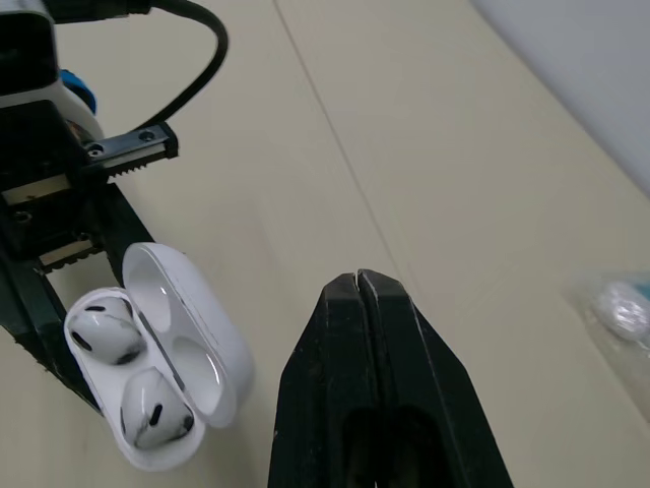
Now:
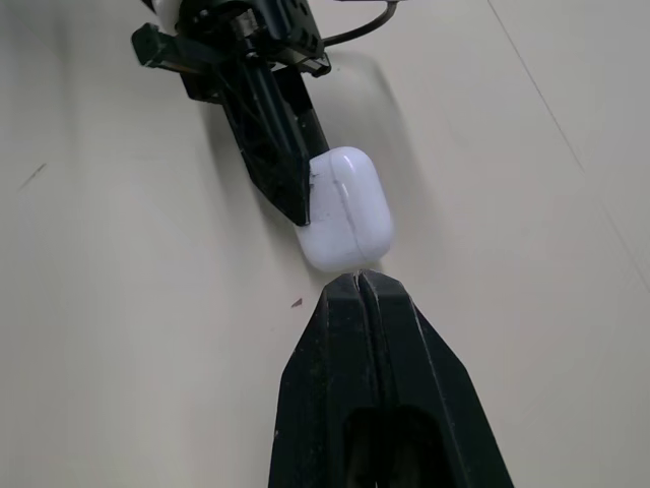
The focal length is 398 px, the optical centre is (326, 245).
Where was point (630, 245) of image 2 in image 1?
hidden
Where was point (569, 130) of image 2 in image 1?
[421, 301]
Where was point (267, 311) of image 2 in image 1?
out of view
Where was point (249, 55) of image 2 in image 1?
moved
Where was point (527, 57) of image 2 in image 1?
[384, 227]
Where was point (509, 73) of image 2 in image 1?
[364, 245]
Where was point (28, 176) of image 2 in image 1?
out of view
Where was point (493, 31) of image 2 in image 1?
[352, 203]
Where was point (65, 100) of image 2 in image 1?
out of view
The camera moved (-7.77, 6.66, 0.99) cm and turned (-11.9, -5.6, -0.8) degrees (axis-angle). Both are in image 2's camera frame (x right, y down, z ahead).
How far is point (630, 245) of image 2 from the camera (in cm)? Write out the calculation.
Match in image 1: hidden, so can't triangulate
Depth by eye: about 26.7 cm
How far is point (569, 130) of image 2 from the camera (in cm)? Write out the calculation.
Match in image 1: (421, 301)
Lens distortion: small
With the camera's turn undone = (421, 301) rotated by (11.9, 5.6, 0.8) degrees = (462, 220)
Disparity in x = 462 - 569 = -107 px
Pixels from centre = 462 - 326 = 136 px
Depth = (focal length * move right - pixels from centre * move ahead) / disparity = (398 * (-7.77) - 136 * 0.99) / (-107) = (-3092.46 - 134.64) / (-107) = -3227.1 / (-107) = 30.2 cm
